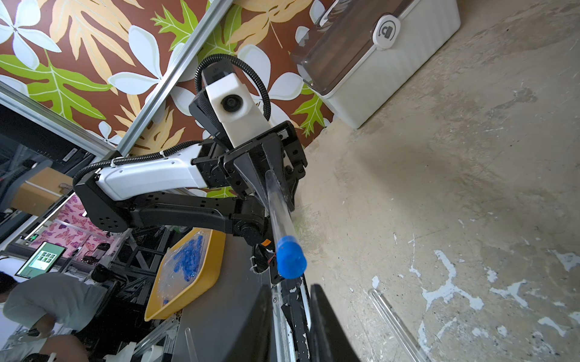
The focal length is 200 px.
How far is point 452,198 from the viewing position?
0.989 ft

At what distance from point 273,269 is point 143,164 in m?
0.331

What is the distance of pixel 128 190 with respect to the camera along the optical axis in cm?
35.6

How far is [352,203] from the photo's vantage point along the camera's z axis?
0.427m

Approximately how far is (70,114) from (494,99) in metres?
0.955

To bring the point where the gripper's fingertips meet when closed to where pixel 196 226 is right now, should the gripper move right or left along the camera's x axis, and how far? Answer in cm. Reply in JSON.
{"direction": "left", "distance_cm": 19.5}

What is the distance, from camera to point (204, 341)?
1.739 ft

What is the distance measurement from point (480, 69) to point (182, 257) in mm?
925

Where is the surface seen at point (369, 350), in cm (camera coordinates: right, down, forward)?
(11.1, 21.8, 27.9)

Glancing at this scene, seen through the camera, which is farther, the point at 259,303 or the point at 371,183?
the point at 371,183

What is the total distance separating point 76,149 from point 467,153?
106.9 cm

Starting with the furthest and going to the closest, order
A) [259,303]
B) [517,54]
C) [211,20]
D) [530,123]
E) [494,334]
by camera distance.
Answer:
[211,20]
[517,54]
[530,123]
[494,334]
[259,303]

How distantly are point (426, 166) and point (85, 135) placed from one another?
85.1 cm

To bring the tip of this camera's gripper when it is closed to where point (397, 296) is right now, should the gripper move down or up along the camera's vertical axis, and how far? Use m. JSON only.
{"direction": "down", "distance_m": 0.103}

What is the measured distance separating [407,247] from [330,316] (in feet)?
0.966

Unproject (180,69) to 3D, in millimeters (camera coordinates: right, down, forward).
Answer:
(-278, -265, 521)

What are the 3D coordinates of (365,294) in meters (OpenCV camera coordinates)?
(0.121, 0.167, 0.318)

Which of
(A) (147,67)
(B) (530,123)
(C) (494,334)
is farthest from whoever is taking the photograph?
(A) (147,67)

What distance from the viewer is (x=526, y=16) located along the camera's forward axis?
362mm

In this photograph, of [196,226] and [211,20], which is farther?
[211,20]

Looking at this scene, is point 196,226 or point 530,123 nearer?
point 530,123

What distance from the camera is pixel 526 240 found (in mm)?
228

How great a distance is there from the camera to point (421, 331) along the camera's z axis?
252mm

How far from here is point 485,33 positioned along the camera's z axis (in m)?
0.405

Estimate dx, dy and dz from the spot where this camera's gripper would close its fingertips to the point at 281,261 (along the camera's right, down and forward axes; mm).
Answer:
(-5, -10, 15)

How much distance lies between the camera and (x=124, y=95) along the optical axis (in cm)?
55.1

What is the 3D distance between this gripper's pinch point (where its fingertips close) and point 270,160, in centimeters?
13.9
